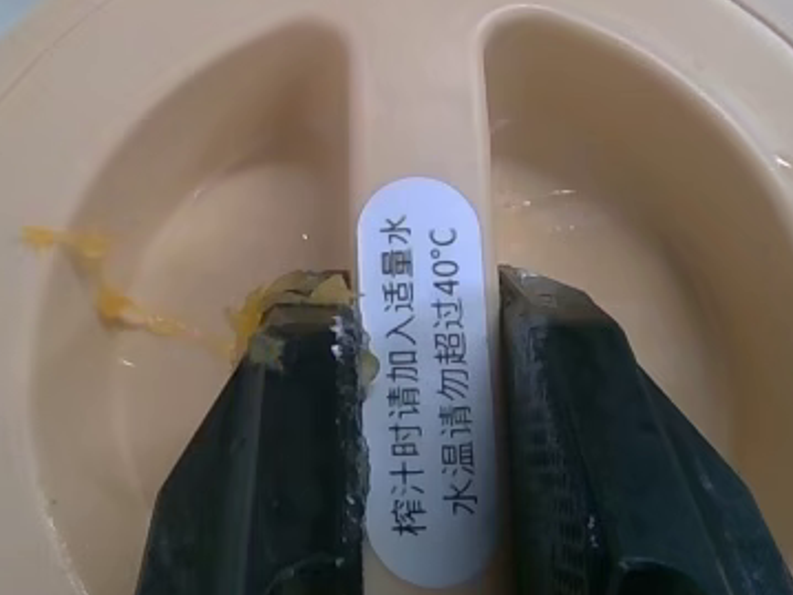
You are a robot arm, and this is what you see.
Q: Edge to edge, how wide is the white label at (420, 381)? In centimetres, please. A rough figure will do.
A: 1 cm.
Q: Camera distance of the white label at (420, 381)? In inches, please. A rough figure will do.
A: 3 in.
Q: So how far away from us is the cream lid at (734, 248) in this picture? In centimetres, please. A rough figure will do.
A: 11 cm.
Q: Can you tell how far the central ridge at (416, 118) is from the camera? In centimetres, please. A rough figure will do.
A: 10 cm.
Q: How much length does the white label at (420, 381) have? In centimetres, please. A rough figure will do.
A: 4 cm.
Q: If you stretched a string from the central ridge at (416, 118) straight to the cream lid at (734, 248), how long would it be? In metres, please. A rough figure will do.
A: 0.04 m.
